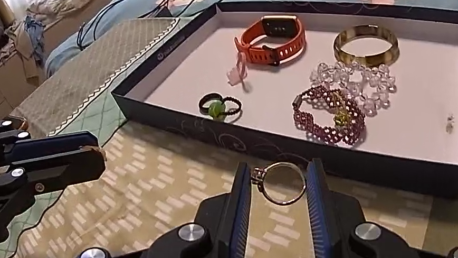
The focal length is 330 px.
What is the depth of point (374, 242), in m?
0.07
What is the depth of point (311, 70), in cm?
29.3
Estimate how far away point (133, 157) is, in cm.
25.2
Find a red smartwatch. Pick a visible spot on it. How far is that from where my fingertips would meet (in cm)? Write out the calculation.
Where the fingertips would meet: at (279, 181), depth ≈ 12.9 cm
Red smartwatch: at (270, 25), depth ≈ 34.3 cm
Forward = object depth - fingertip depth = 34.3 - 12.9 = 21.4 cm
Right of the fingertips ≈ -0.8 cm
Down from the fingertips ≈ -10.8 cm
Total distance = sqrt(forward^2 + right^2 + down^2) = sqrt(21.4^2 + (-0.8)^2 + (-10.8)^2) = 24.0 cm
